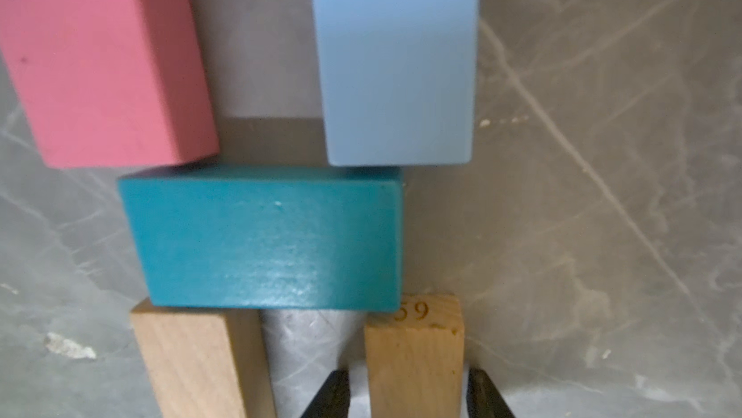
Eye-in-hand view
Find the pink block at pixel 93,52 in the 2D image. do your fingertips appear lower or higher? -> lower
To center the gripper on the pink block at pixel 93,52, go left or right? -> left
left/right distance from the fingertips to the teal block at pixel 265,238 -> left by 3.1 cm
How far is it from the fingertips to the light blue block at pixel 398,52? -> 8.8 cm
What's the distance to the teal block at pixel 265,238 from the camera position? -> 6.7 cm
